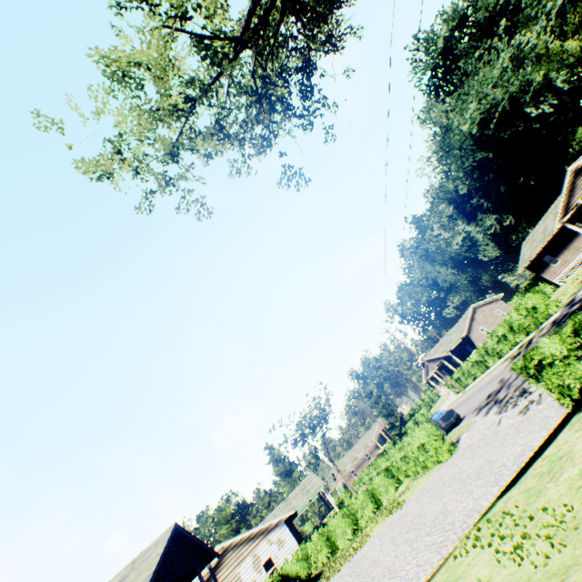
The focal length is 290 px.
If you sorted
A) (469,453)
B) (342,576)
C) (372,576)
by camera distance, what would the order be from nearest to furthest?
(372,576), (342,576), (469,453)

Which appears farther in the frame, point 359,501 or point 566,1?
point 566,1

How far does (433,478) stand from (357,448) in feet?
210

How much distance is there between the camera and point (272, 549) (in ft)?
77.6

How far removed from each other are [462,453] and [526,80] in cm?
4552

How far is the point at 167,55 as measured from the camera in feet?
27.8

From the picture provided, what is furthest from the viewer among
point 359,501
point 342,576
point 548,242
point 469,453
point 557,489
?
point 548,242

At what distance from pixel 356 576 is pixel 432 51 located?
68.1 meters

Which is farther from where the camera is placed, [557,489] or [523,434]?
[523,434]

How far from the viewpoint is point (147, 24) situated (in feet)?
34.6

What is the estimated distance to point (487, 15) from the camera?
41.4 m

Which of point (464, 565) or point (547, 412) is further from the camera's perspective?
point (547, 412)

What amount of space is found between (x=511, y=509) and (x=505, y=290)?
8780cm

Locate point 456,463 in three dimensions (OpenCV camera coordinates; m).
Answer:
(8.18, 8.54, 14.42)

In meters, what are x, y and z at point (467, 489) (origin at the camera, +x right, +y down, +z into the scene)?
(5.95, 6.68, 9.79)

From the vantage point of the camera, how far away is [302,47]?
1283 cm

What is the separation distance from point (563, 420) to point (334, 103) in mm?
15384

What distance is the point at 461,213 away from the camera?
2304 inches

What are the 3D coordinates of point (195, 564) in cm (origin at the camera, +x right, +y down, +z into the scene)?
(-550, 1580, 1683)

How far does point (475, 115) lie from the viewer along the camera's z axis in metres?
39.6

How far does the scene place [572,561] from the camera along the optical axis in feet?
13.8

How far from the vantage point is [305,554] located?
840 inches

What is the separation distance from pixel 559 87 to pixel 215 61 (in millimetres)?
48712
